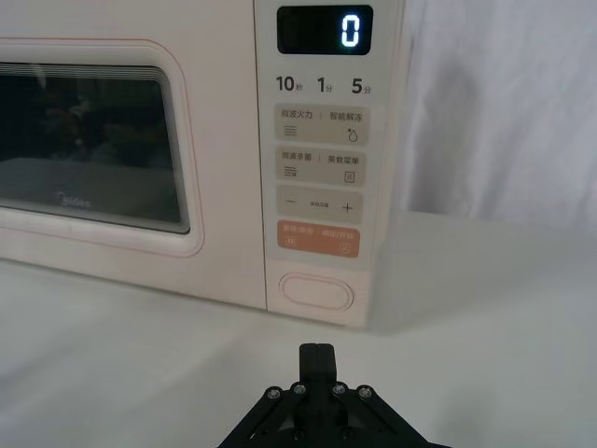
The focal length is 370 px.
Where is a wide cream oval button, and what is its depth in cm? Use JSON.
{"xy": [318, 291], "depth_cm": 27.9}
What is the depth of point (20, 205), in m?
0.336
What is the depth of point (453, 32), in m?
0.474
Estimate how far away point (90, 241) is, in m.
0.323
